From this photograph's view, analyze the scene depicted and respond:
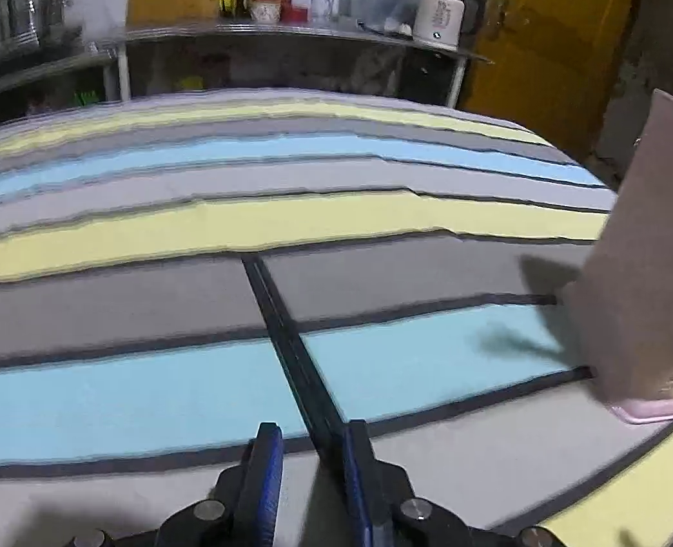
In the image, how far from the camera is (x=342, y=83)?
1.364m

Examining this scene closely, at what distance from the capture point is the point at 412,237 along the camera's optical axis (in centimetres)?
22.3

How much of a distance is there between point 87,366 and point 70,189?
0.159m

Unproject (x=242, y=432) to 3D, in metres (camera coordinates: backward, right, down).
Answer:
(-0.123, -0.031, 0.053)

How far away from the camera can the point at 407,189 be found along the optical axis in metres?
0.267

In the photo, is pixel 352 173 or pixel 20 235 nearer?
pixel 20 235

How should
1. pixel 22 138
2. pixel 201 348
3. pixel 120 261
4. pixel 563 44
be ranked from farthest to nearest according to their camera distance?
pixel 563 44, pixel 22 138, pixel 120 261, pixel 201 348

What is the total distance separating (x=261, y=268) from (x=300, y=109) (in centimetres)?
25.2

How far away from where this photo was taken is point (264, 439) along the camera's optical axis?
10.4 cm

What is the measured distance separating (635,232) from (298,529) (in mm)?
196

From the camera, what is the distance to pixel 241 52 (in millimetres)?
1192

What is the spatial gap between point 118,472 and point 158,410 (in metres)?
0.027

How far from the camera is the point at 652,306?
5.51 inches

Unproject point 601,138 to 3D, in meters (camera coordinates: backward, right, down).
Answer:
(-2.744, 2.292, -1.265)

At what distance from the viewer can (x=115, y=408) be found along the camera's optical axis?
120mm

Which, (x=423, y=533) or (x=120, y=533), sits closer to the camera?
(x=423, y=533)

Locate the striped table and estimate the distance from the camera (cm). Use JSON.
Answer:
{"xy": [62, 397], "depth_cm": 11.7}

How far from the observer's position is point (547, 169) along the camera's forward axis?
0.388 meters
